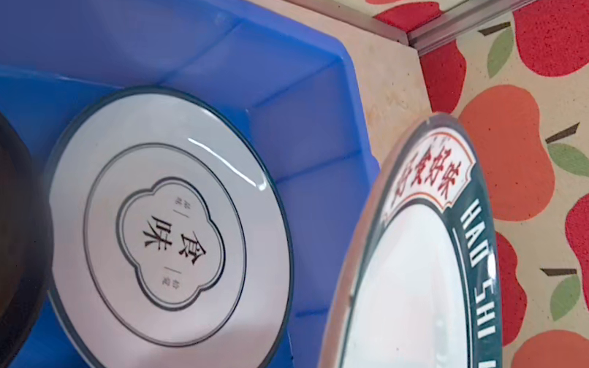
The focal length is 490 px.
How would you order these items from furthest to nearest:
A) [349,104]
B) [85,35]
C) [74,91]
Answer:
[349,104]
[74,91]
[85,35]

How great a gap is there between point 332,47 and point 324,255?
13.4 centimetres

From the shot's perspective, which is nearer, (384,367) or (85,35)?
(384,367)

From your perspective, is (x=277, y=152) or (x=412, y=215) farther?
(x=277, y=152)

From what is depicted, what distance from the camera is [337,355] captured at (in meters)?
0.083

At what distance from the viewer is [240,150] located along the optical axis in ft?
1.146

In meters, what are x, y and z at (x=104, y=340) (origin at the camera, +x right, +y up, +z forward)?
(-0.093, -0.072, 0.238)

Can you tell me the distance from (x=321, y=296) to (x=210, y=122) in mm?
137

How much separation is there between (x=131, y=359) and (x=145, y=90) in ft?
0.468

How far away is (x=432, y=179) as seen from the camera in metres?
0.157

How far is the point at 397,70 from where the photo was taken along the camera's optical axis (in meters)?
0.648

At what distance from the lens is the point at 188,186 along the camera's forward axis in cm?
31.6

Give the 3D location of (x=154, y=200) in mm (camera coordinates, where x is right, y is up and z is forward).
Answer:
(-83, -10, 293)

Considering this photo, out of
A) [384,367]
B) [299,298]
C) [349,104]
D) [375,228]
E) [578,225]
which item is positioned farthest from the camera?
[578,225]

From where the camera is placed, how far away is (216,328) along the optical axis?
301 millimetres

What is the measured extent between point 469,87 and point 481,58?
0.042 m

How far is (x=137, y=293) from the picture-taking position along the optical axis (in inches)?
10.52

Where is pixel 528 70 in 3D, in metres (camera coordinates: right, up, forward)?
(0.332, 0.149, 0.697)

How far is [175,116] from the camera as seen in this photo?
315 mm

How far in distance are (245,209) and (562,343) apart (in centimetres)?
56.7

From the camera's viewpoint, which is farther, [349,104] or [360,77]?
[360,77]

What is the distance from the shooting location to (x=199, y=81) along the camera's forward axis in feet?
1.057

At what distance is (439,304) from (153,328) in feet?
0.525
